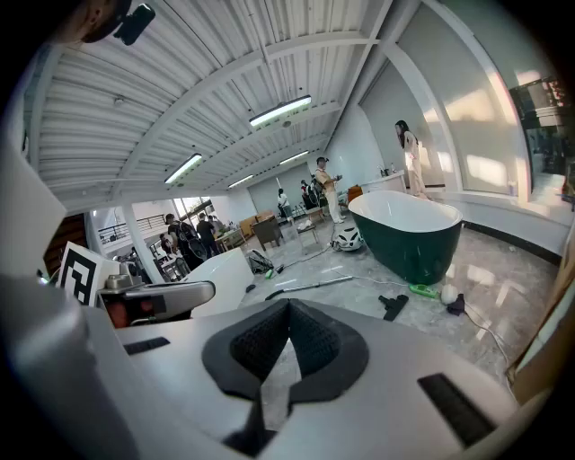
<question>Does the spot at pixel (367, 269) sit beyond the 0.91 m mark from the camera? Answer yes or no.</question>
<answer>yes</answer>
<question>What depth would a depth sensor at the camera report for the spot at pixel (187, 205), in m?</question>
<answer>5.00 m</answer>
<question>Compare the depth of the spot at pixel (288, 154) and the spot at pixel (181, 157); which is closer to the camera?</question>
<answer>the spot at pixel (181, 157)</answer>
<question>the depth at the spot at pixel (273, 210), in m?</question>
<answer>5.45 m</answer>
<question>How much distance separates the camera from the spot at pixel (224, 192), in m?</question>
<answer>5.38 m</answer>
<question>Need depth of the spot at pixel (320, 218) from the camera. Use m.</question>
<answer>4.71 m</answer>
<question>Give me the direct distance from the spot at pixel (181, 157) to the spot at pixel (224, 192). Use m.</question>
<answer>2.94 m</answer>
